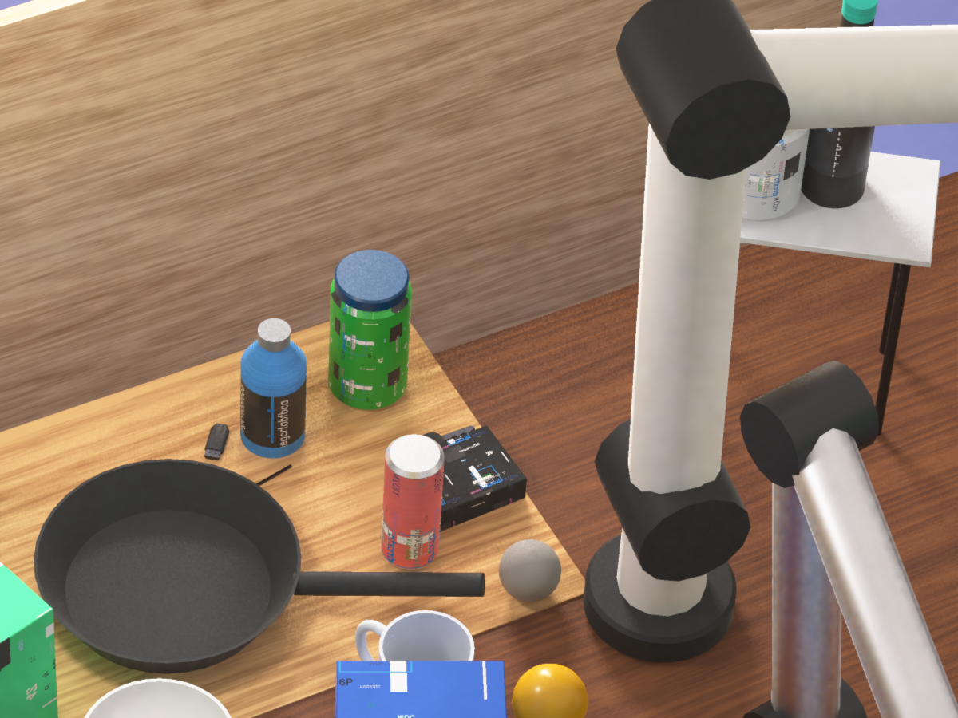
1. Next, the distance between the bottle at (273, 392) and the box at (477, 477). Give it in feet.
Approx. 0.7 feet.
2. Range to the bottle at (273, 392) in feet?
Approx. 12.3 feet.
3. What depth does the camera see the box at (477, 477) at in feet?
Approx. 12.4 feet.
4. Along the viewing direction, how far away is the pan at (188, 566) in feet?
Approx. 12.2 feet.
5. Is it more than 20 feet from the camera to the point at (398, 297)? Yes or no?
No.
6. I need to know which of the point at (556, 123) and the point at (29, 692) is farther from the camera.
The point at (556, 123).
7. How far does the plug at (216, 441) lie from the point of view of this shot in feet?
Approx. 12.5 feet.
